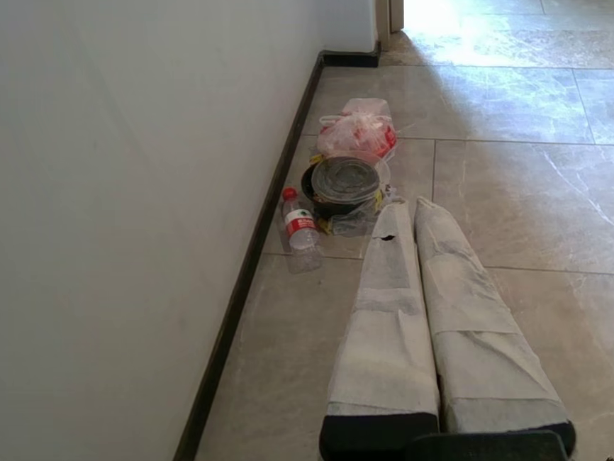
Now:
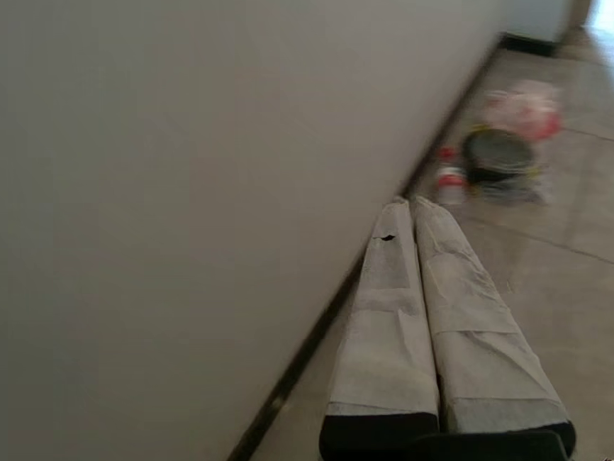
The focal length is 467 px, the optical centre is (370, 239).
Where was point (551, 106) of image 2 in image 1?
[382, 121]
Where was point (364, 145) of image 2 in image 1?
[182, 225]
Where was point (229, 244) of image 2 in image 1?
[0, 429]
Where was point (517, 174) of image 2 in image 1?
[364, 202]
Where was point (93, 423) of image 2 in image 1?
out of view
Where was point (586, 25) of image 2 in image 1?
[403, 28]
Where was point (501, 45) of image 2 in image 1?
[323, 64]
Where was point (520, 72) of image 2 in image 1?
[348, 88]
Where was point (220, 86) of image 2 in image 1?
out of view
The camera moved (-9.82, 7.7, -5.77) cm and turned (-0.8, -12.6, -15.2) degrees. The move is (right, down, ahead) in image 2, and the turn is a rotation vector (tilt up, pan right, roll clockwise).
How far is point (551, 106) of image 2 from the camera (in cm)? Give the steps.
In image 1: (382, 121)
Lens distortion: small
Without the rotation = (382, 121) rotated by (0.8, 12.6, 15.2) degrees = (519, 131)
Shift in x = 519 - 551 = -32 px
Pixels from centre = 519 - 370 = 149 px
Depth = (focal length * move right - pixels from centre * move ahead) / shift = (467 * (-9.82) - 149 * (-5.77)) / (-32) = (-4585.94 - (-859.73)) / (-32) = -3726.21 / (-32) = 116.4 cm
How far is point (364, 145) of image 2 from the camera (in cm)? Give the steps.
In image 1: (182, 225)
Lens distortion: small
Without the rotation = (182, 225) rotated by (0.8, 12.6, 15.2) degrees = (302, 187)
Shift in x = 302 - 364 = -62 px
Pixels from centre = 302 - 370 = -68 px
Depth = (focal length * move right - pixels from centre * move ahead) / shift = (467 * (-9.82) - (-68) * (-5.77)) / (-62) = (-4585.94 - 392.36) / (-62) = -4978.3 / (-62) = 80.3 cm
